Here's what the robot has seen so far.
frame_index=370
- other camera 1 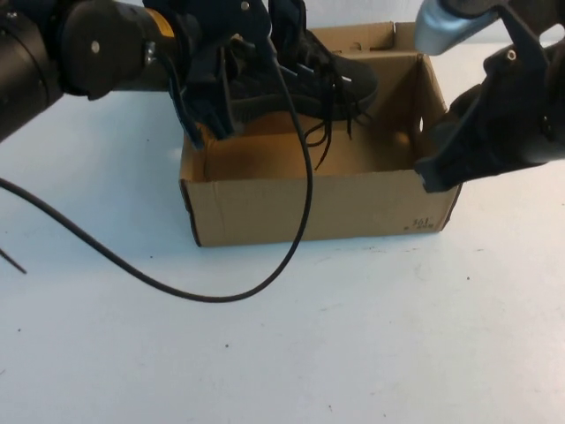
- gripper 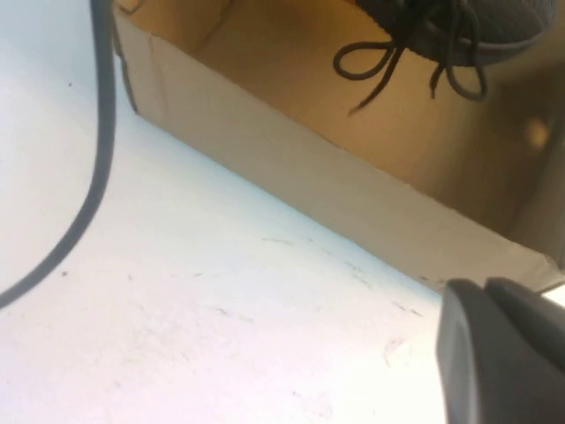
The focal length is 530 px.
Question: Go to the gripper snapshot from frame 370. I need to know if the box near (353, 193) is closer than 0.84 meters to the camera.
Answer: Yes.

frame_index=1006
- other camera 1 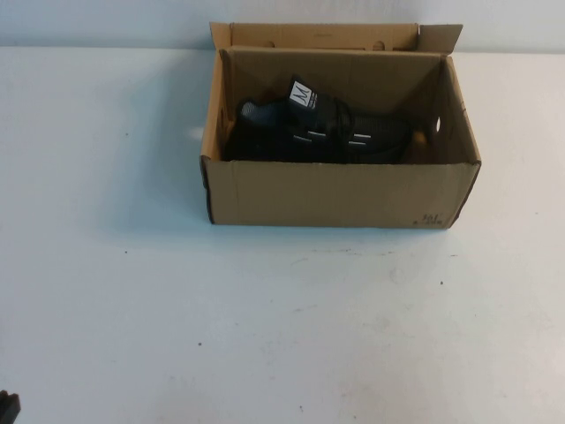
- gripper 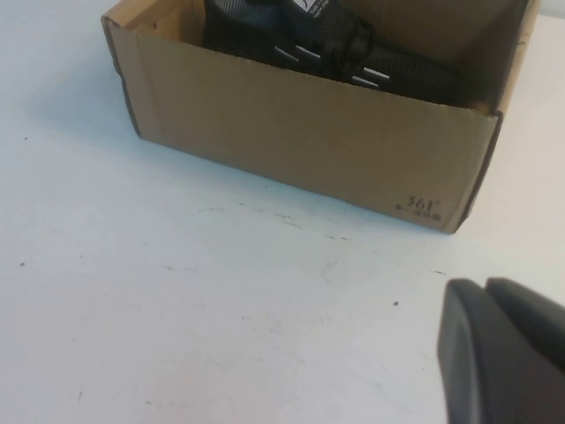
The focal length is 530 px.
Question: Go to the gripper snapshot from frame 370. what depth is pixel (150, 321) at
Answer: 0.392 meters.

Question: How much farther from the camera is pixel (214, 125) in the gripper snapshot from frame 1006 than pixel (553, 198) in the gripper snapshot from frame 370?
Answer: 0.073 meters.

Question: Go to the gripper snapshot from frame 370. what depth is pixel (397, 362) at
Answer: 0.399 meters.

